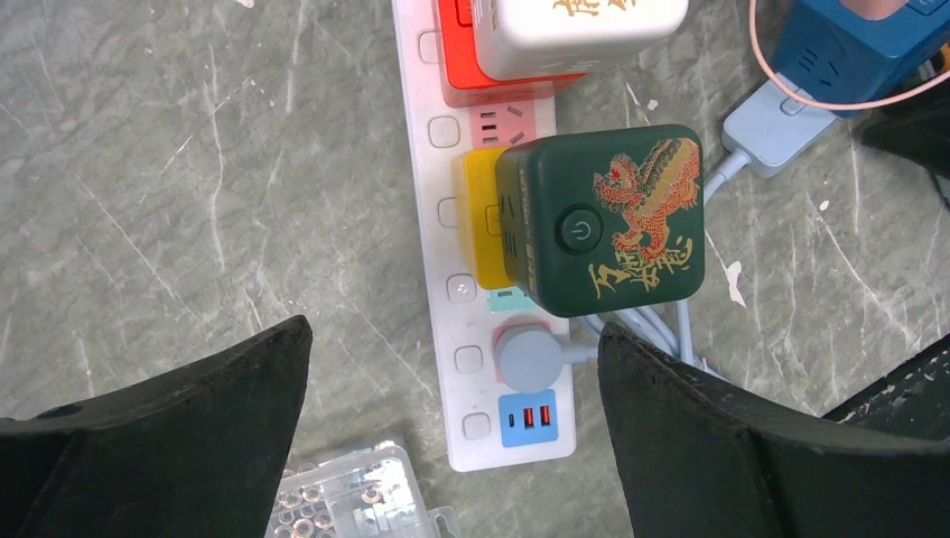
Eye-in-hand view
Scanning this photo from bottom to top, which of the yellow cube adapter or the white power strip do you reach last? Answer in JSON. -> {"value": "the yellow cube adapter"}
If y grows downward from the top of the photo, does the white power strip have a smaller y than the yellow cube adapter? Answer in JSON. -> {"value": "no"}
